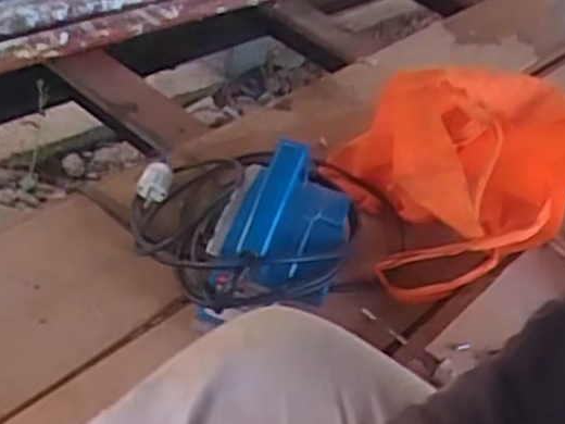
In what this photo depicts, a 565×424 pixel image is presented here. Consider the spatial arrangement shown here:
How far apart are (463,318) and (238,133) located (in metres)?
0.437

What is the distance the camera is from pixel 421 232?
110.3cm

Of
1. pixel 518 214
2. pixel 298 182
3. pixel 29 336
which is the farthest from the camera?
pixel 518 214

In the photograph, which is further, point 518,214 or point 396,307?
point 518,214

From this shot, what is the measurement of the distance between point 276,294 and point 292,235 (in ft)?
0.243

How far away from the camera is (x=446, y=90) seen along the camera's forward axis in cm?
91.3

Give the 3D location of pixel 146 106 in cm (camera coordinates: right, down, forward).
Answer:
(-21.5, -16.7, 127.0)

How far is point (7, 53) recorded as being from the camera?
3.866 feet

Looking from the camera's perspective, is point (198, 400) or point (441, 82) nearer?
point (198, 400)

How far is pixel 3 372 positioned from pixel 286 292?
11.20 inches

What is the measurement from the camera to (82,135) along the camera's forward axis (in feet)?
8.716

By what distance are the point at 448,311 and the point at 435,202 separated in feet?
0.424

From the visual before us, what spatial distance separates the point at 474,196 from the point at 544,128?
14.1cm

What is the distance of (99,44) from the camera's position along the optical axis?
4.433 feet

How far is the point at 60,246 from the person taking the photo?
86.4cm

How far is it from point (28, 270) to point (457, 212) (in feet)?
1.630

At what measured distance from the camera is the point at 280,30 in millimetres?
1966

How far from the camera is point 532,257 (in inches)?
38.73

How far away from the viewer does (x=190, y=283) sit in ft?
2.770

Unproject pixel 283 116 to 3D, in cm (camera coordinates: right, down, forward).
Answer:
(0.1, -14.4, 121.0)

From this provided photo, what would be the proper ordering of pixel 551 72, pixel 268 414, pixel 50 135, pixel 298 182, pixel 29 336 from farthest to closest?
1. pixel 50 135
2. pixel 551 72
3. pixel 298 182
4. pixel 29 336
5. pixel 268 414

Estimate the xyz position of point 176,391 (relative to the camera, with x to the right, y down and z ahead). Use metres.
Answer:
(-0.065, 0.111, 0.494)

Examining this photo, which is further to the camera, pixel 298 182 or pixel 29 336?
pixel 298 182
